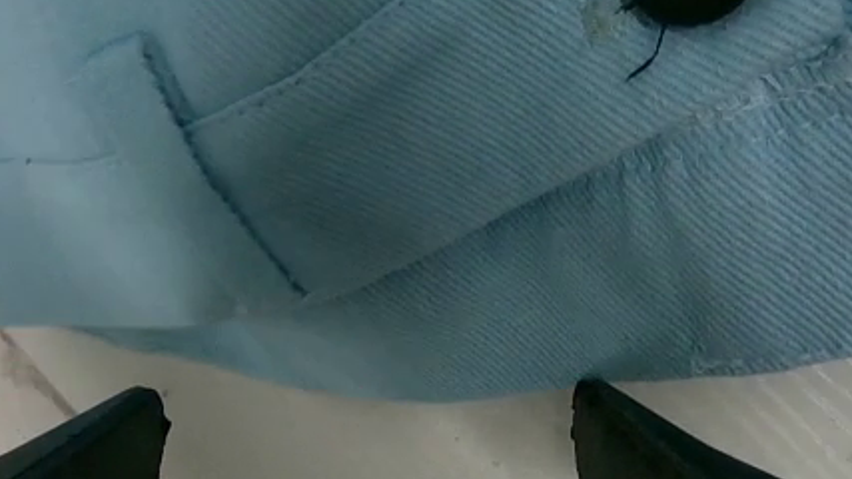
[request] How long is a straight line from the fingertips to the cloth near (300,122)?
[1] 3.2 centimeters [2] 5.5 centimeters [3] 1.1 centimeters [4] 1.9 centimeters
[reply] 2
